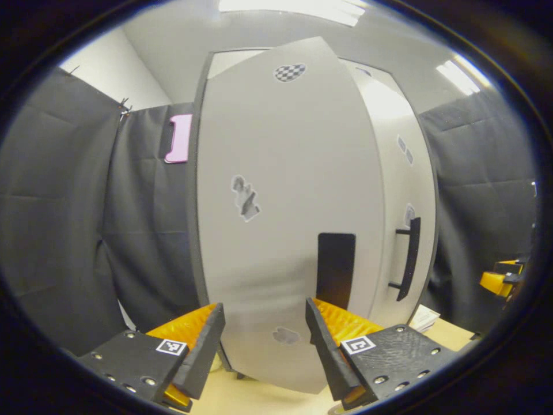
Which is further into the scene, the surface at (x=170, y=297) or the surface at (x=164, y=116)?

The surface at (x=164, y=116).

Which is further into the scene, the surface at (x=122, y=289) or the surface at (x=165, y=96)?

The surface at (x=165, y=96).

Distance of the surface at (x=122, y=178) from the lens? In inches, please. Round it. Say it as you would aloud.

Twenty-seven inches.

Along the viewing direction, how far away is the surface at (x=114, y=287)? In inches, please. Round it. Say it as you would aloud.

Twenty-two inches.

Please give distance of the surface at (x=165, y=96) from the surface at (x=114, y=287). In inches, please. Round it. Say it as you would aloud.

One hundred three inches.

